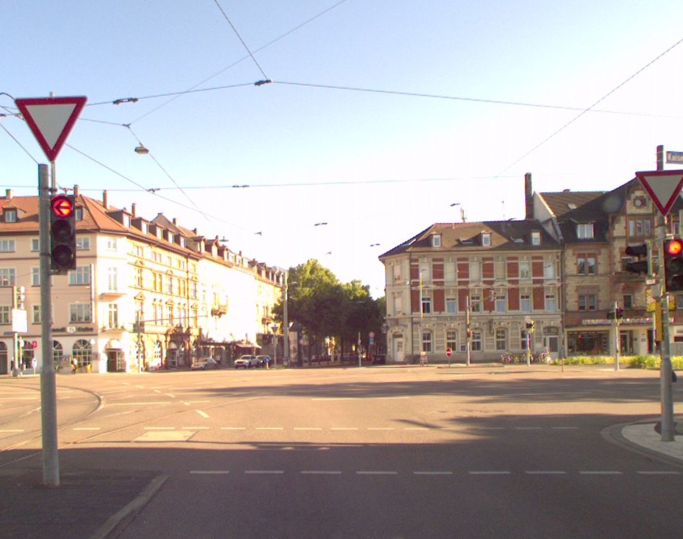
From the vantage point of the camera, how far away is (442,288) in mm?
59457

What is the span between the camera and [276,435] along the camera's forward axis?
9.40 m

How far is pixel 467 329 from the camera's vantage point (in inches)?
2124

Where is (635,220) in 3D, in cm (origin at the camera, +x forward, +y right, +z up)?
(6531, 2995, 458)

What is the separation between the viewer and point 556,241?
61.9 metres

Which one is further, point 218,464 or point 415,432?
point 415,432

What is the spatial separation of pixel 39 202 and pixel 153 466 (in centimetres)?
339

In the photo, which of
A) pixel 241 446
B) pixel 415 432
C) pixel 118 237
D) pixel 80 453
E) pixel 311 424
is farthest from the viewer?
pixel 118 237

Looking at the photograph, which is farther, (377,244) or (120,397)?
(377,244)

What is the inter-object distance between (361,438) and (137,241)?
56.4 metres

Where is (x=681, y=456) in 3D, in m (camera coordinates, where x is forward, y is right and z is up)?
(8.21, 4.58, -2.55)

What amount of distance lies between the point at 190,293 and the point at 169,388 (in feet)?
172

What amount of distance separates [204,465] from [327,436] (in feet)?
9.38

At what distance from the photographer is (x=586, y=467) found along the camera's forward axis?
7.47 m

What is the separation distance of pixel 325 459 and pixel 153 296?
5987 cm

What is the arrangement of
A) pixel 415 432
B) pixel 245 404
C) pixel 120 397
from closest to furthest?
pixel 415 432
pixel 245 404
pixel 120 397

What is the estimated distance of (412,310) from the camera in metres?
58.8

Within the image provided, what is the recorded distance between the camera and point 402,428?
10.5 m

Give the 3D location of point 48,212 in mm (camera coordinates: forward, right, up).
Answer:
(6217, -3311, 645)

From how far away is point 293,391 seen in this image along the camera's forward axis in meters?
19.0

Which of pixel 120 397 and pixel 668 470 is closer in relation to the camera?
pixel 668 470

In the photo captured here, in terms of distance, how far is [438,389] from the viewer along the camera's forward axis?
19797mm

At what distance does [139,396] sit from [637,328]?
5632 centimetres
